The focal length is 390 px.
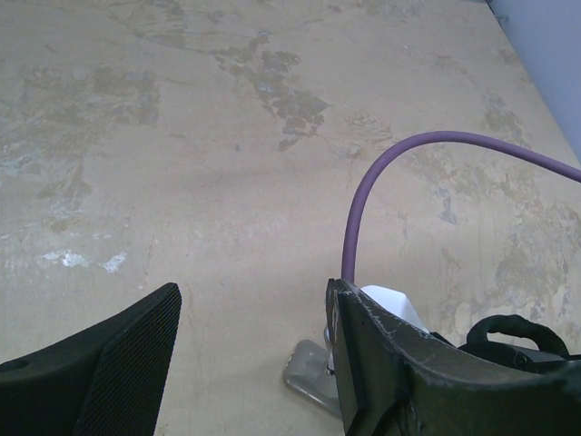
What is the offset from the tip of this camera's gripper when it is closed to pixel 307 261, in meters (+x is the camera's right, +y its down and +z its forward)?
(0.031, 0.023, 0.290)

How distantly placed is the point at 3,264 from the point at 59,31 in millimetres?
286

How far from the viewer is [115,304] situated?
1.153 feet

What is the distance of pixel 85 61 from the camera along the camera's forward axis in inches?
17.49

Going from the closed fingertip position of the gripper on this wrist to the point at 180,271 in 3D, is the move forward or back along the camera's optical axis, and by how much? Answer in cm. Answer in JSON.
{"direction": "forward", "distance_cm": 23.6}

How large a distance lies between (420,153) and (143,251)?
1.331 feet

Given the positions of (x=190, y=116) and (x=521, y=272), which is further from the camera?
(x=521, y=272)

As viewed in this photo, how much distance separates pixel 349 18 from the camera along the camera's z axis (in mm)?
650

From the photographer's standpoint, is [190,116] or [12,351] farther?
[190,116]

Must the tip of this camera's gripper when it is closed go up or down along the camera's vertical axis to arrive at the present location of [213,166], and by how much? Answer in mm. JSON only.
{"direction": "up", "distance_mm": 84}

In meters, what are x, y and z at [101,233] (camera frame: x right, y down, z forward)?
(-0.184, 0.016, 0.373)

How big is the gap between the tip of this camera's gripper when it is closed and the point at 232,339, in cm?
24.9

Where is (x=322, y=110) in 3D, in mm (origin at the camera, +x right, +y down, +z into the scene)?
(44, -148, 541)

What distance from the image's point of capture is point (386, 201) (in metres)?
0.514

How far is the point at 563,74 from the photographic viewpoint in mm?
765

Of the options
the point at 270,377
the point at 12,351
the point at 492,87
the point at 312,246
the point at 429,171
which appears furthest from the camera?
the point at 492,87

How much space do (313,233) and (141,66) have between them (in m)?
0.290

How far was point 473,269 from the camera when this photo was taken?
1.700 ft

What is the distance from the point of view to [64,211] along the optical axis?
14.52 inches

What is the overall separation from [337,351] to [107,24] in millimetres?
511

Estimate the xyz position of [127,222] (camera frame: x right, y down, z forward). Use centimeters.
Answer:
(-16.3, 0.5, 38.5)

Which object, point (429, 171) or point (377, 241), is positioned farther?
point (429, 171)

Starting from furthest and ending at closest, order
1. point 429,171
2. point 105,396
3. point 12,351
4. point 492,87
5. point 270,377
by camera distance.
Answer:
1. point 492,87
2. point 429,171
3. point 270,377
4. point 12,351
5. point 105,396

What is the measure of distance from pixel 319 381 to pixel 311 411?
28 mm

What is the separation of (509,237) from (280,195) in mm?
349

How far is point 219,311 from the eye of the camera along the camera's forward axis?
382 millimetres

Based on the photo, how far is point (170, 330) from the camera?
126mm
